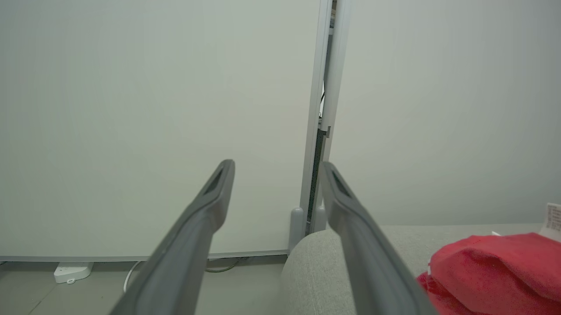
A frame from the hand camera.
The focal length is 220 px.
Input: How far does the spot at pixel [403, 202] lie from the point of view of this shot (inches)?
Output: Roughly 28.6 inches.
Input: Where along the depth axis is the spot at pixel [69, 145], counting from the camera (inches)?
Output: The depth is 20.3 inches.
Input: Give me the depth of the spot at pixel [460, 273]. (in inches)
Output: It's roughly 7.3 inches from the lens.
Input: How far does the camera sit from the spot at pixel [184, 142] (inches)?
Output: It's about 21.9 inches away.
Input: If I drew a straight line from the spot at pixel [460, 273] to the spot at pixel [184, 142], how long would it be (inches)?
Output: I'd say 22.4 inches.
